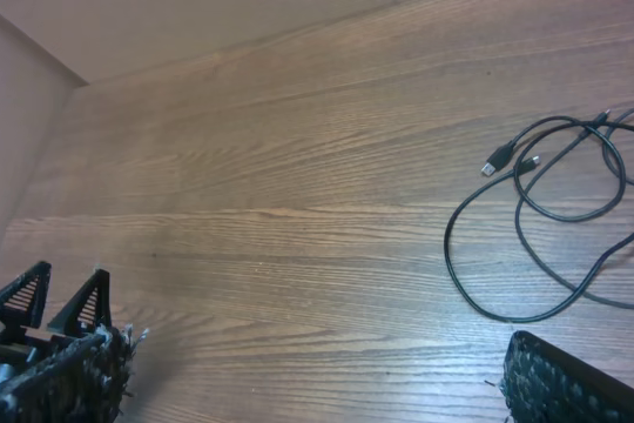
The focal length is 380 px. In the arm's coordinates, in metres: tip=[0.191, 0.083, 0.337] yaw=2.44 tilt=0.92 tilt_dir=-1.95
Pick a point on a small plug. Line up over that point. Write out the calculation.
Small plug: at (501, 156)
Spot straight below the gripper: (452, 376)
Gap right in the picture ~ 0.088 m
Gap up in the picture ~ 0.243 m
Picture right, in the arm's axes = (cos(yaw), sin(yaw)) = (cos(2.44), sin(2.44)) = (-0.764, 0.645)
Picture up, in the arm's axes = (-sin(yaw), cos(yaw)) = (-0.645, -0.764)
Move = gap right * picture right + gap up * picture up = 0.088 * (-0.764, 0.645) + 0.243 * (-0.645, -0.764) = (-0.224, -0.129) m
Target = tip + move = (0.191, 0.083) + (-0.224, -0.129) = (-0.033, -0.046) m
Distance to move = sqrt((-0.224)**2 + (-0.129)**2) = 0.258 m
Lined up before the move (within 0.02 m)? 0.258 >= 0.02, so no
